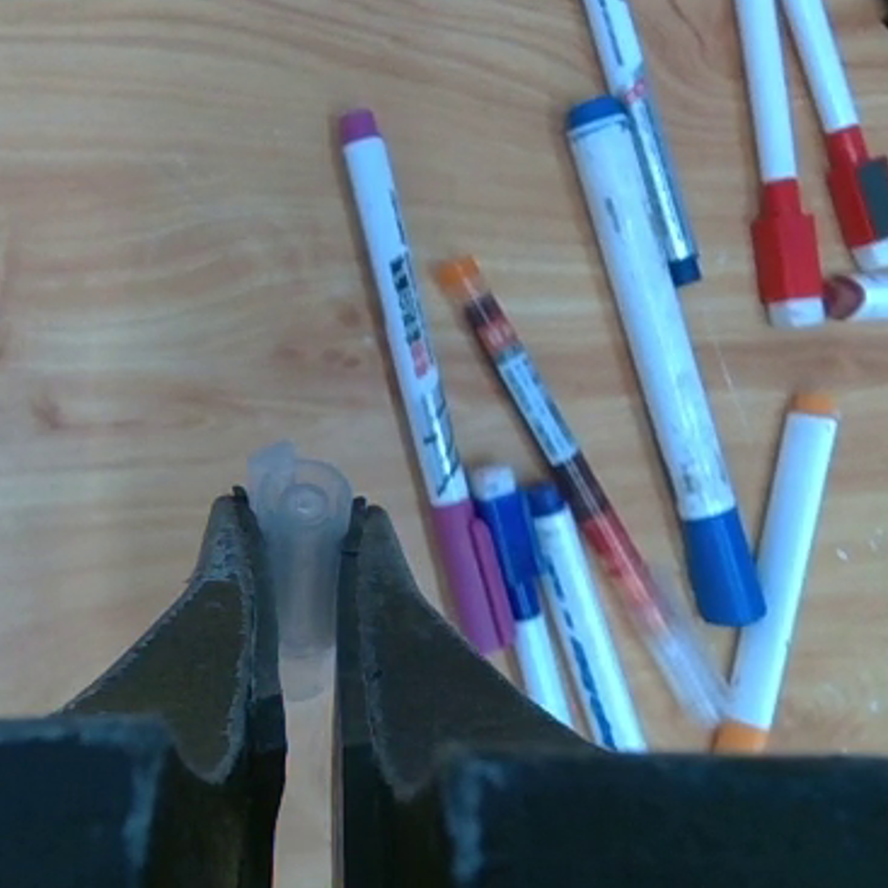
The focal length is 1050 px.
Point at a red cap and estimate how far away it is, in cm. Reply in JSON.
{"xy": [785, 226], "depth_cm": 28.3}
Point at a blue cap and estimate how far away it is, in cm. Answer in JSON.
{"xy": [714, 538], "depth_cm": 27.5}
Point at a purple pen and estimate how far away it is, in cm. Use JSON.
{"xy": [458, 528], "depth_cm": 26.2}
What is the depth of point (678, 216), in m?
0.28
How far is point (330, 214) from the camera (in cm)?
26.6
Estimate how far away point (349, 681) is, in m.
0.09
